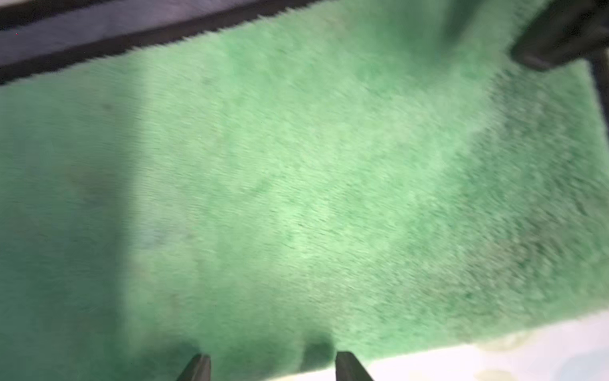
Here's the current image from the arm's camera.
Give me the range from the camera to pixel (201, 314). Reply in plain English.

From the viewpoint of this photo, pixel (201, 314) is 10.3 cm away.

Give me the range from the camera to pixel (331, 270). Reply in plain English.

From the viewpoint of this photo, pixel (331, 270) is 10.8 cm away.

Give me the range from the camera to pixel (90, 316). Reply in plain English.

From the viewpoint of this photo, pixel (90, 316) is 9.9 cm away.

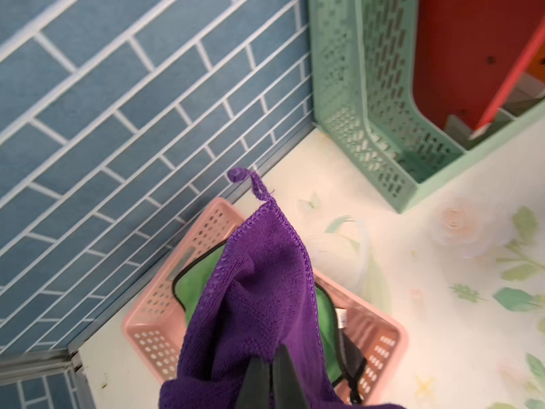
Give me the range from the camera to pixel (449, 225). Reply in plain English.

From the viewpoint of this photo, pixel (449, 225) is 37.5 cm away.

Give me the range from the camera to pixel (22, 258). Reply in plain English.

From the viewpoint of this photo, pixel (22, 258) is 29.9 cm away.

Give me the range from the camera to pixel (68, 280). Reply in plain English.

From the viewpoint of this photo, pixel (68, 280) is 36.9 cm away.

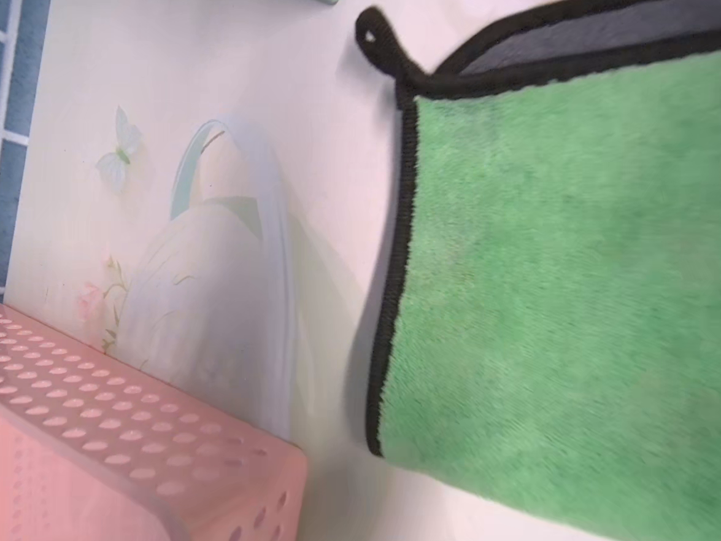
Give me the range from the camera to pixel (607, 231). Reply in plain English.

From the viewpoint of this photo, pixel (607, 231) is 13.7 cm away.

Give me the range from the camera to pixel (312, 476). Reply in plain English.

From the viewpoint of this photo, pixel (312, 476) is 18.3 cm away.

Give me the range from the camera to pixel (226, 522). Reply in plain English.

From the viewpoint of this photo, pixel (226, 522) is 12.7 cm away.

